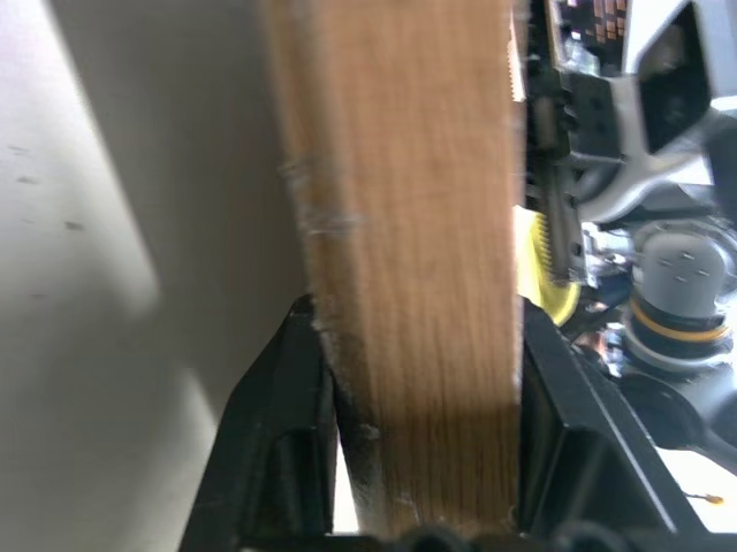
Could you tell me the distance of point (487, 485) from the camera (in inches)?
2.62

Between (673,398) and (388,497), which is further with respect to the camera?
(673,398)

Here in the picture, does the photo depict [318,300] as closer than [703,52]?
Yes

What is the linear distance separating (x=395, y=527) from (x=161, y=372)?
0.05 metres

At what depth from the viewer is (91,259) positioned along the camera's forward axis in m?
0.07

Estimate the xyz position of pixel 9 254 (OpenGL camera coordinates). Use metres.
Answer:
(-0.051, 0.003, -0.064)

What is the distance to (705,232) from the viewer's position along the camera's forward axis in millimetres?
229

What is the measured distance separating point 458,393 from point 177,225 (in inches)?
2.49

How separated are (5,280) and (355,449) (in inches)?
2.19

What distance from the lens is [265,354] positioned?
71 millimetres

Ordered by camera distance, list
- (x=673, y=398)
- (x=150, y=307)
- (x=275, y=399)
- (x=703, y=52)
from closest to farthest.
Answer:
(x=275, y=399) → (x=150, y=307) → (x=703, y=52) → (x=673, y=398)

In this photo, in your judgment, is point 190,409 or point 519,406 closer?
point 519,406

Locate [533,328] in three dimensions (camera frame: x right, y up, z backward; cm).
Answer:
(2.6, -0.8, -7.2)

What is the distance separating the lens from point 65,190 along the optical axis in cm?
7.2

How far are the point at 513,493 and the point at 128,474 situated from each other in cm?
6.2

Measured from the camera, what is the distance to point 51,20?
73 mm

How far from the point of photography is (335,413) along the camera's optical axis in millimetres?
68

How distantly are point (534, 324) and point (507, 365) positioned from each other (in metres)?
0.02

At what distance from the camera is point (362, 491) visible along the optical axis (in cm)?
7.0

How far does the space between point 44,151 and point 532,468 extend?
88 millimetres

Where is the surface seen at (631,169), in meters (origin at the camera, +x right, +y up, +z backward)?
(0.097, 0.040, -0.165)

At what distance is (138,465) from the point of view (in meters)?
0.08

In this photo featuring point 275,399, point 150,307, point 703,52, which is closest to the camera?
point 275,399
